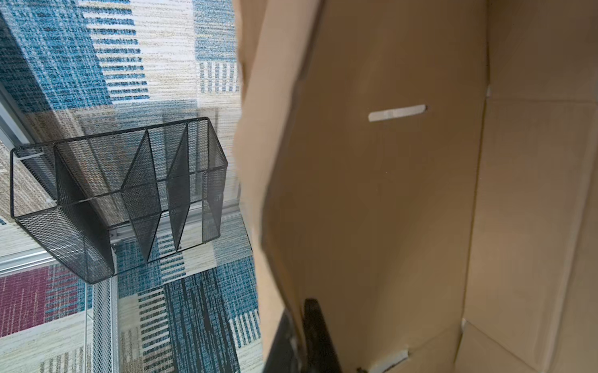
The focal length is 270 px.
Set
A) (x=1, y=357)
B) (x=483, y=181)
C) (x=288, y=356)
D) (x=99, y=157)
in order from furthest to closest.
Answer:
1. (x=1, y=357)
2. (x=99, y=157)
3. (x=483, y=181)
4. (x=288, y=356)

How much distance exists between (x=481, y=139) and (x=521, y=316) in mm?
106

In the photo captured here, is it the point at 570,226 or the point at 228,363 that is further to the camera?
the point at 228,363

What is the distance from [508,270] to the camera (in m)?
0.17

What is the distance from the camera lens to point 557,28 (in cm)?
12.4

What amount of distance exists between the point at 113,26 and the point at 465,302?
530 millimetres

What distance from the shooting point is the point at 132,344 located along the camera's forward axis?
0.69 metres

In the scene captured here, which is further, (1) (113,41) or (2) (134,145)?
(2) (134,145)

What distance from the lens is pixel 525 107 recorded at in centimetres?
14.6

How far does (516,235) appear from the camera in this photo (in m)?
0.17

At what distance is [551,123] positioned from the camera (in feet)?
0.46

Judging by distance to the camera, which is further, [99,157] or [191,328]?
[191,328]

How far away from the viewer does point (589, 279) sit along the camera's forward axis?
0.14 meters

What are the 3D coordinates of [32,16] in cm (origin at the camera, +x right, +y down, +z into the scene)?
(-34.8, -20.9, 34.3)

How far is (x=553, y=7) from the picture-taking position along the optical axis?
4.81 inches

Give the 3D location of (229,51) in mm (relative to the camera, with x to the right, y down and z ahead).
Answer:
(-128, -233, 482)

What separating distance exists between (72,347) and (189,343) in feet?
0.83

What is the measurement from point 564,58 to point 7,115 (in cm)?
59.9

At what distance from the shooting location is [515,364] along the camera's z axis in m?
0.18

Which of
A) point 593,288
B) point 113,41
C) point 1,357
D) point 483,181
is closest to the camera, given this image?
point 593,288

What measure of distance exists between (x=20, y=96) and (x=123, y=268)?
488 millimetres

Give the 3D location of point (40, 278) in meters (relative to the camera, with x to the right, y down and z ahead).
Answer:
(-0.650, 0.213, 0.711)

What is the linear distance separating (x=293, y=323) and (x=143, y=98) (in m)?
0.54
